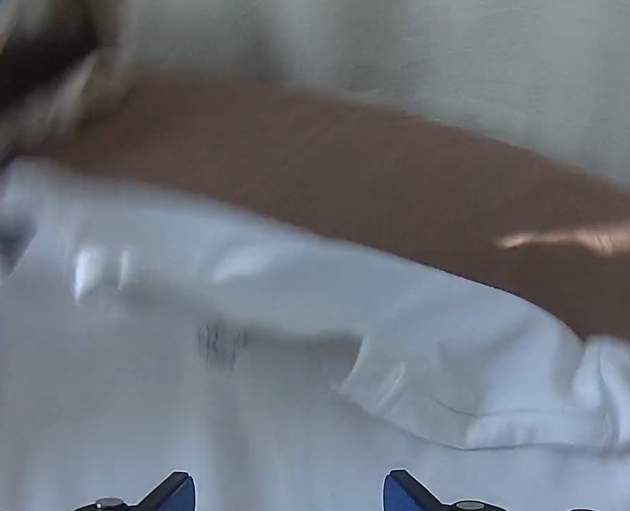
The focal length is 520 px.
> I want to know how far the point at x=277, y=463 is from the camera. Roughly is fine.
The z-distance from the camera to the point at x=277, y=463 is 21 cm.
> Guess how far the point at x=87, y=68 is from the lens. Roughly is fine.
From the viewpoint of this photo, the point at x=87, y=68 is 48 cm away.
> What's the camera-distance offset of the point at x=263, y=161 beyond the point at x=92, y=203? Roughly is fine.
Seen from the camera, the point at x=263, y=161 lies further off than the point at x=92, y=203 by about 9 cm.
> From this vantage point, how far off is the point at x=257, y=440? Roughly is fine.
The point at x=257, y=440 has a depth from the camera of 22 cm.
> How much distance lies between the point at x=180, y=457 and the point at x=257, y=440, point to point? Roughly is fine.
The vector from the point at x=180, y=457 to the point at x=257, y=440 has a length of 4 cm.
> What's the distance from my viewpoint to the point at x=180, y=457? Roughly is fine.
Looking through the camera, the point at x=180, y=457 is about 21 cm away.
